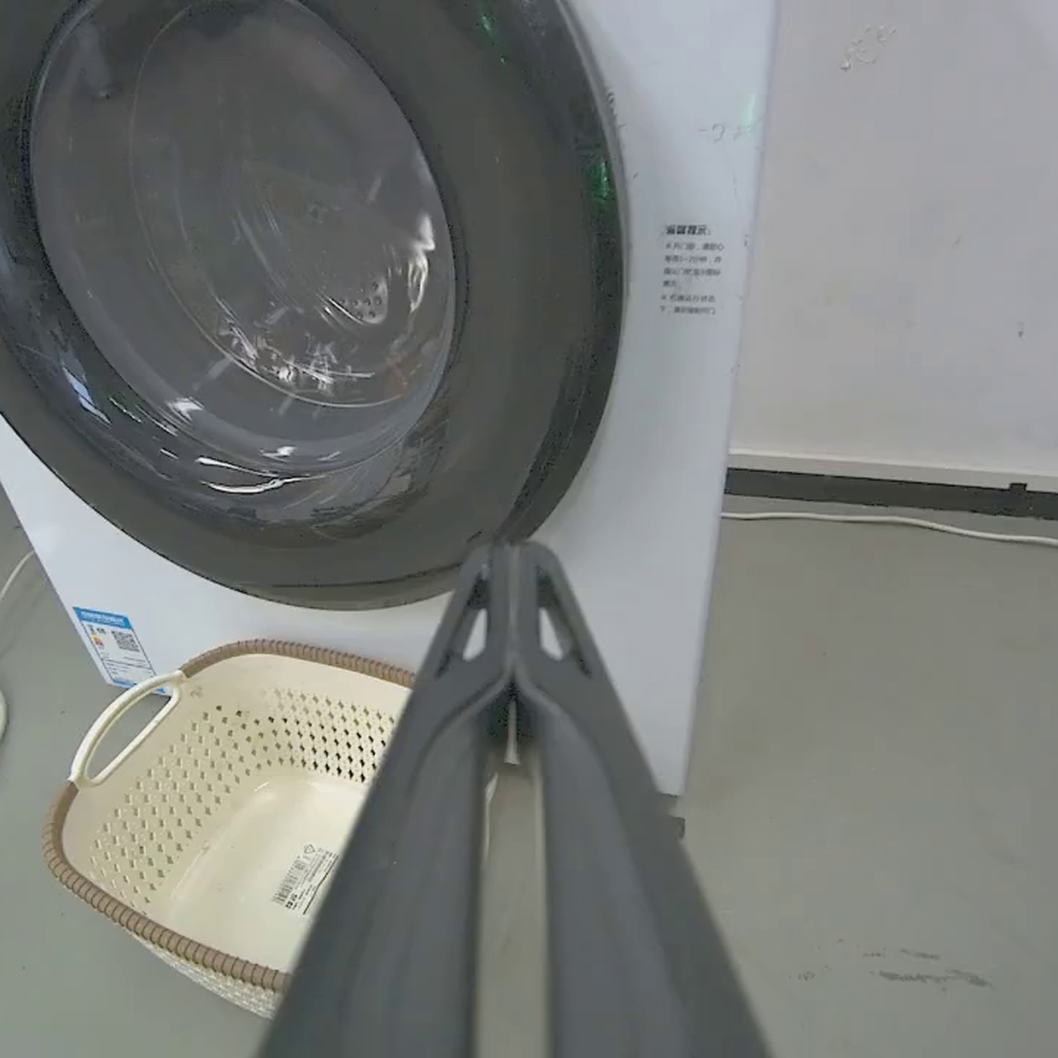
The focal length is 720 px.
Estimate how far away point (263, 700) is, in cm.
65.8
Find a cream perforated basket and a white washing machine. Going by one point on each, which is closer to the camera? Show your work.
Cream perforated basket: pixel (194, 839), depth: about 62.9 cm
White washing machine: pixel (318, 240), depth: about 46.4 cm
Comparison: 46.4 < 62.9
Closer: white washing machine
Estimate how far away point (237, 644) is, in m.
0.634
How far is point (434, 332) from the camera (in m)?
0.460
